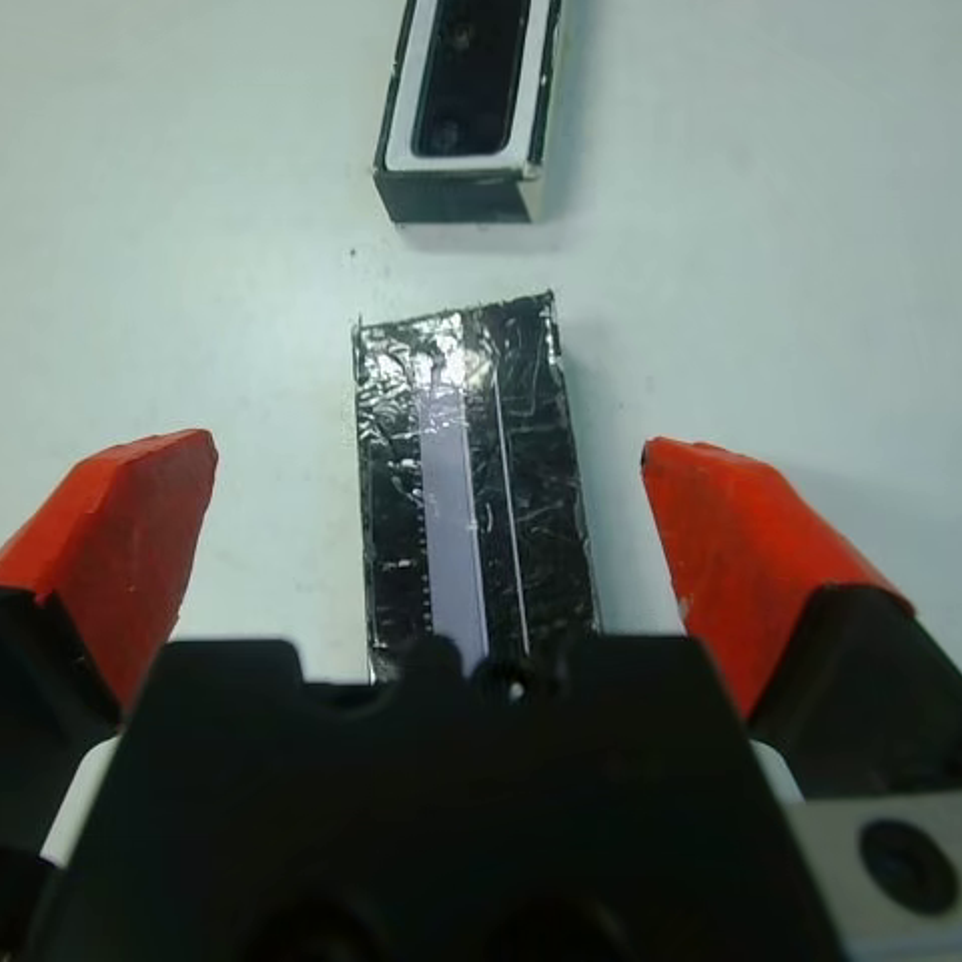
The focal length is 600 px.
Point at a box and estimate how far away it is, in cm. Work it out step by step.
Position in the image: (475, 546)
Edge pixels: (362, 505), (577, 476)
Size in the image = sqrt((577 - 362)**2 + (505 - 476)**2) = 217 px
Actual size ~ 5.2 cm
Depth = focal length * actual size / size in the image = 600 * 5.2 / 217 = 14.4 cm
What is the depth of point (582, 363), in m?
0.174
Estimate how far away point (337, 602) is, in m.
0.170
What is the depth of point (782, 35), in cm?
18.7
